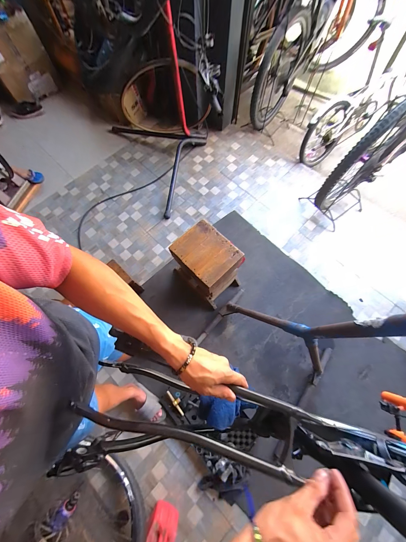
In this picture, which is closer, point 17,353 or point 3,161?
point 17,353

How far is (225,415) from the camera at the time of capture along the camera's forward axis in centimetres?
46.0

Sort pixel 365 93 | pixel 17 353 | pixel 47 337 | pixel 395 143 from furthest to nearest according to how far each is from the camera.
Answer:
pixel 365 93, pixel 395 143, pixel 47 337, pixel 17 353

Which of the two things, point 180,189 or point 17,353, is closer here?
point 17,353

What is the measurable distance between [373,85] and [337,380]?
2152 mm

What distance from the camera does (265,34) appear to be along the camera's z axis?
190.9cm

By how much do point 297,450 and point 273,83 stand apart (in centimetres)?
249.4

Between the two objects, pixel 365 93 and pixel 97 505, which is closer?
pixel 97 505

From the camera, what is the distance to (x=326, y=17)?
1758 millimetres

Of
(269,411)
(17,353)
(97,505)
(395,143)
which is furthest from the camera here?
(395,143)

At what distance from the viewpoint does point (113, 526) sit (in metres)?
0.970

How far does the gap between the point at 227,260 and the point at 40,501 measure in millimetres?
1276

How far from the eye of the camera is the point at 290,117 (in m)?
2.184

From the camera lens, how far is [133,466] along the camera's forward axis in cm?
114.5

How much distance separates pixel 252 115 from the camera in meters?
2.015

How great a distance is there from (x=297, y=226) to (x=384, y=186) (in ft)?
2.705

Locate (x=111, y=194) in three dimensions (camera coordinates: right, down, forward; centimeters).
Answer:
(-76.6, -63.3, 184.8)

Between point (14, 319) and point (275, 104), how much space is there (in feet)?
8.506

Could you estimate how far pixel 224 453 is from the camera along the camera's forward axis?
0.341m

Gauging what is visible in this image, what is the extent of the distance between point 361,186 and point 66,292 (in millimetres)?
2160

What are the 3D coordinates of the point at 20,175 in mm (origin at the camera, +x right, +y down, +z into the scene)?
(-1405, -723, 1720)

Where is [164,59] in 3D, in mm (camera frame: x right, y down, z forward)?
(-218, -1191, 1284)

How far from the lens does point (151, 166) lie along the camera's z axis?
6.264ft
